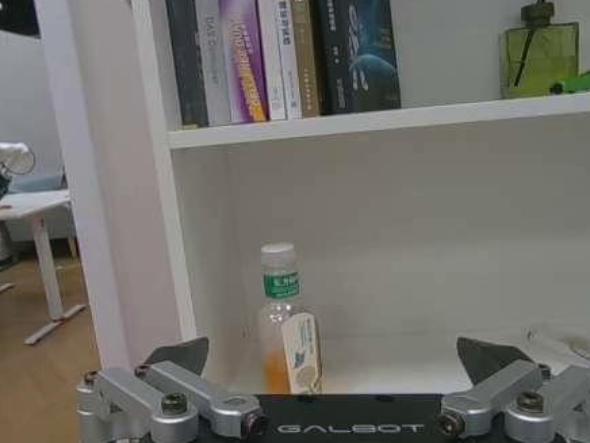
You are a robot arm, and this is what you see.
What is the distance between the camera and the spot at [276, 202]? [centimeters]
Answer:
I'd say 81.1 centimeters.
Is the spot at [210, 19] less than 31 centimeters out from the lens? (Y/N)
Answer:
N
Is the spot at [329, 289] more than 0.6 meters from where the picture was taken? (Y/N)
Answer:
Y
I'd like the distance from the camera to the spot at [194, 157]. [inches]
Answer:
The camera is 25.5 inches from the spot at [194, 157].
